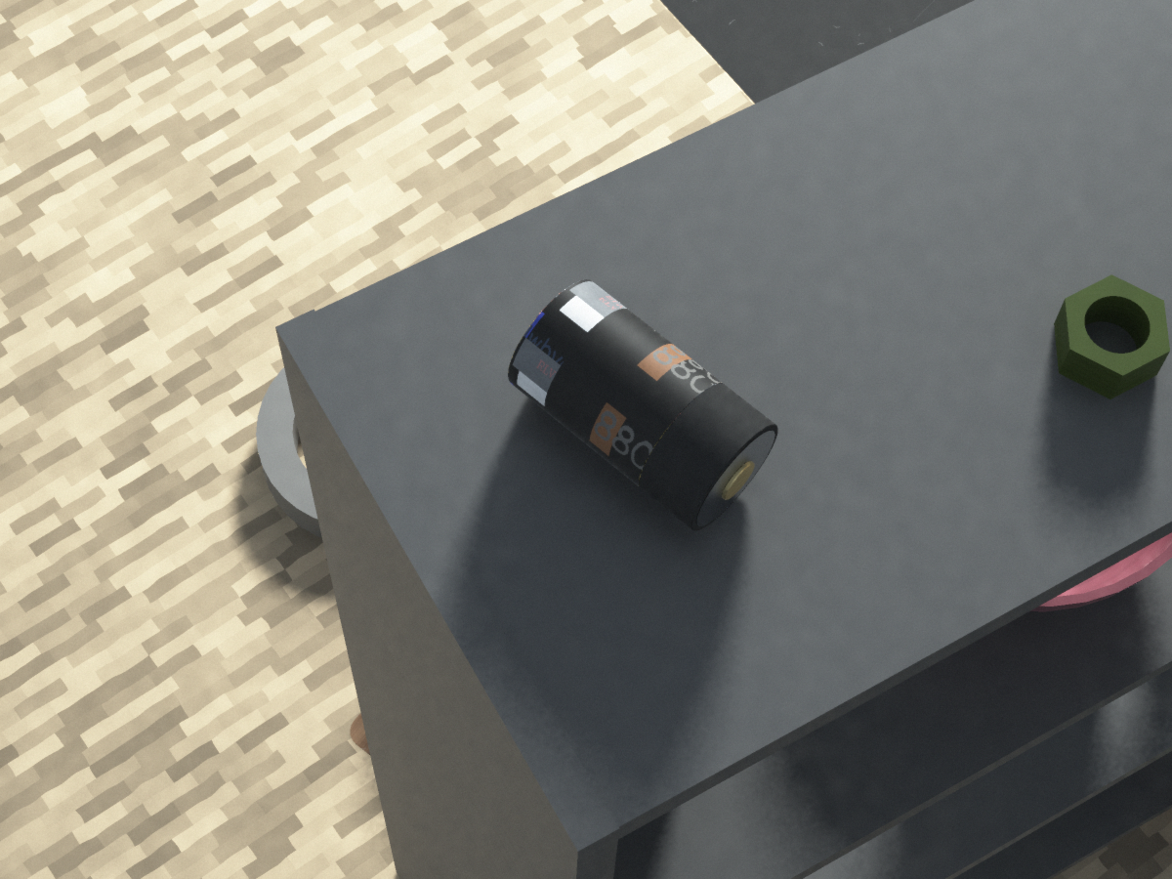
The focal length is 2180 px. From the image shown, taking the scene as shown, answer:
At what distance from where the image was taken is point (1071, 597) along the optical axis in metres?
0.68

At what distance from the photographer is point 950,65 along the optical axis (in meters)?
0.61

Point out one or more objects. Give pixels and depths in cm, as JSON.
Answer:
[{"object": "battery", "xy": [642, 403], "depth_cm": 52.5}]

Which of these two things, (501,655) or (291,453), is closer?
(501,655)

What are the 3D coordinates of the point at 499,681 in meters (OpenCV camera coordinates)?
(-0.021, 0.058, 0.526)

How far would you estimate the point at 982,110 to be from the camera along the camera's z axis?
603 millimetres

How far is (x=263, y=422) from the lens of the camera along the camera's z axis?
113.4 cm

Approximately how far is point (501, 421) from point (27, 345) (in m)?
0.68

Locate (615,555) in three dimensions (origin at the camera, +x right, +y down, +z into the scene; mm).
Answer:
(7, 29, 542)

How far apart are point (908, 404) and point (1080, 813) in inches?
22.07

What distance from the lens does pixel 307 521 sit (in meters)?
1.12

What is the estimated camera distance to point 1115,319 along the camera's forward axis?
572 mm

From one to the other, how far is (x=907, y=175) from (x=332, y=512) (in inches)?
7.54

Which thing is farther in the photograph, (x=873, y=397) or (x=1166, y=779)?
(x=1166, y=779)

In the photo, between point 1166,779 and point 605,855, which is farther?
point 1166,779

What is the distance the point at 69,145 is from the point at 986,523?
2.673 ft

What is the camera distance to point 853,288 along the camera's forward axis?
1.892 ft

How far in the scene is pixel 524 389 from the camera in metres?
0.54
